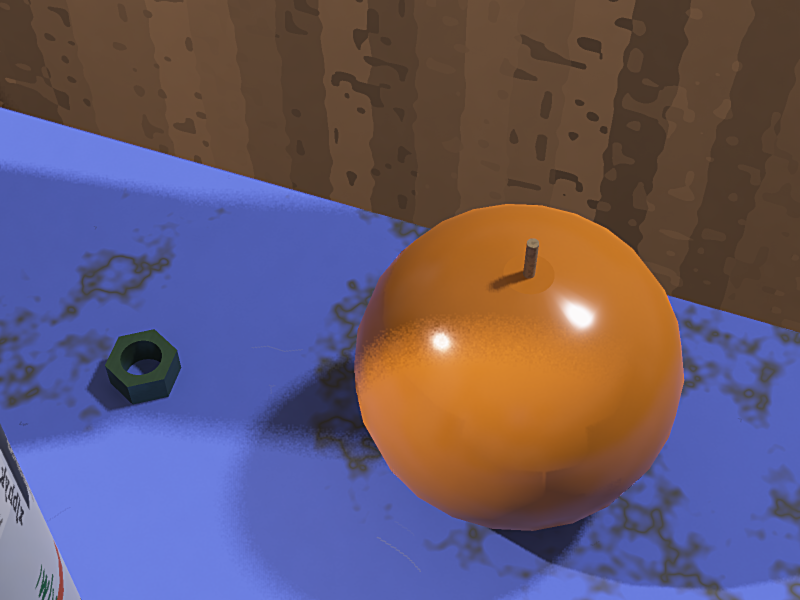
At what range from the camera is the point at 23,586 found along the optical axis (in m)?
0.215

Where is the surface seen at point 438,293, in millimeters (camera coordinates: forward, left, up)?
(278, -8, 1)

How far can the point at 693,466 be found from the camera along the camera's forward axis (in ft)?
1.074

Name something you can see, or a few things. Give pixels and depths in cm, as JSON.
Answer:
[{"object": "nut", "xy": [137, 352], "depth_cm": 34.3}]

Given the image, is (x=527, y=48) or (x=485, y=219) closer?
(x=485, y=219)

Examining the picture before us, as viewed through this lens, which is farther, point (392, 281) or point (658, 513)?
point (658, 513)

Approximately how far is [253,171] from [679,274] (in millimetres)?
297

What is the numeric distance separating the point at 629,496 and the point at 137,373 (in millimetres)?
129

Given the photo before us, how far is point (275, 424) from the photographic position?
1.098 feet

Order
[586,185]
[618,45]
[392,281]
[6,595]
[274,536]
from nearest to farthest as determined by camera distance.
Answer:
[6,595] → [392,281] → [274,536] → [618,45] → [586,185]

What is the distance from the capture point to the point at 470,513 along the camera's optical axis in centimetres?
28.7

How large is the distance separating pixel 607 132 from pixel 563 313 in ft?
1.674

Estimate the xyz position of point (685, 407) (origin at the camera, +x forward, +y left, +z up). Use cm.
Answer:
(33.8, -7.3, -2.7)

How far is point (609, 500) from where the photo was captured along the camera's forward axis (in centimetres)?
28.9

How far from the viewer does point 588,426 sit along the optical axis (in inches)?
10.64

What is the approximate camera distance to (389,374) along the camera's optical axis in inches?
11.07

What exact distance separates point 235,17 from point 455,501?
0.569m

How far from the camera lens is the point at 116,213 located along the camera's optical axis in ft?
1.236
